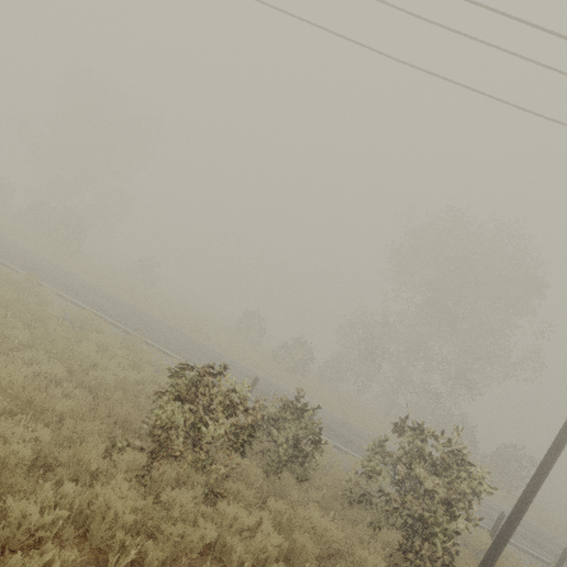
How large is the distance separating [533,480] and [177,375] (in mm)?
9279

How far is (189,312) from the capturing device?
34497mm

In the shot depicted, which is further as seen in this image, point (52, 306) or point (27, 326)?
point (52, 306)

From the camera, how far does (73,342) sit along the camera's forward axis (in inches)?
425

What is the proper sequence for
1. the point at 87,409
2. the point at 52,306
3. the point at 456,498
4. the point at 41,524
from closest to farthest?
the point at 41,524 < the point at 87,409 < the point at 456,498 < the point at 52,306

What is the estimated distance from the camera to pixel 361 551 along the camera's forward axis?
279 inches

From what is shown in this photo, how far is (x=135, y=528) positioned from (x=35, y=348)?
5617mm

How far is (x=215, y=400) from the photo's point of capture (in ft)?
23.4

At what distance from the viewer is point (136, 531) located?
5265 mm

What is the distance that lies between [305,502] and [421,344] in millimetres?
23190

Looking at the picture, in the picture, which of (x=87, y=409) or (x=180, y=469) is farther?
(x=87, y=409)

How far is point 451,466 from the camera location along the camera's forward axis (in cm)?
868

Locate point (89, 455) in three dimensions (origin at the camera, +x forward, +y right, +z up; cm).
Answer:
(553, -278, -249)

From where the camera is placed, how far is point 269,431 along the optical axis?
936 cm

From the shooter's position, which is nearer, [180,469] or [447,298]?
[180,469]

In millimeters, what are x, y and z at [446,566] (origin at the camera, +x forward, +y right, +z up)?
(7468, 3077, -5386)

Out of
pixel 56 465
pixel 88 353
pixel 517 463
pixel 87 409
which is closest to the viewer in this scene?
pixel 56 465

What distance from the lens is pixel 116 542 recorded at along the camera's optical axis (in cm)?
458

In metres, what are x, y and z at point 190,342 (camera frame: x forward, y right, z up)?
(19.78, -4.64, -2.99)
